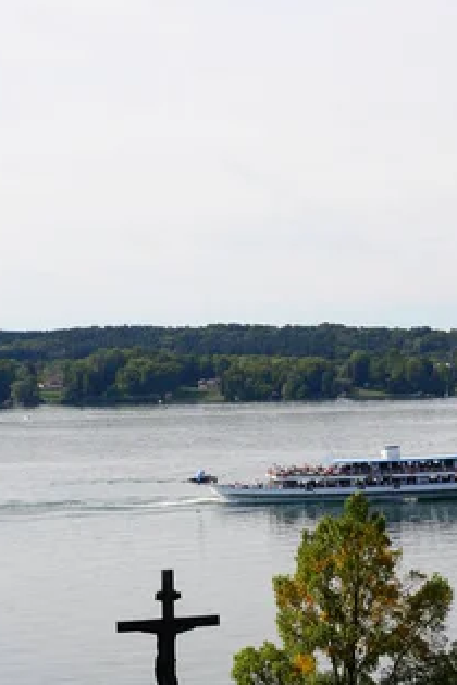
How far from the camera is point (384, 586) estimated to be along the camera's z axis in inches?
1403

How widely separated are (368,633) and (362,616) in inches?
14.9

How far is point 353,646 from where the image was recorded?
115ft

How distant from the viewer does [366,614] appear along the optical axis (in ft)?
116

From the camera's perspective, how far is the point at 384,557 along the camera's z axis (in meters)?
35.6

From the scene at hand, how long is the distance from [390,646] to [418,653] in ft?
1.96

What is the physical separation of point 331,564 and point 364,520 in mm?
1668

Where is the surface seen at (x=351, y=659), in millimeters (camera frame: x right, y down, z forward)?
(2508, 6484, 34920)

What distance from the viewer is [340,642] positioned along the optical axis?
3501 cm

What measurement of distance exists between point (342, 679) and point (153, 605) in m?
34.3

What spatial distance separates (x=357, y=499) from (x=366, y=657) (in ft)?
11.3

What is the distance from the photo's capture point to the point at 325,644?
35.1m

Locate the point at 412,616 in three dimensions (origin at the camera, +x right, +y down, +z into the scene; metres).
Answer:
(3.82, 5.70, 35.56)

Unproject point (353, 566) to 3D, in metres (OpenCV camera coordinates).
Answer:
(2.59, 4.64, 35.40)

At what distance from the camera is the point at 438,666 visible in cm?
3500

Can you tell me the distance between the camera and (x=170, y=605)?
1295cm

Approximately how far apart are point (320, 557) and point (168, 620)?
23185mm

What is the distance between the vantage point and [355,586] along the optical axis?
117 feet
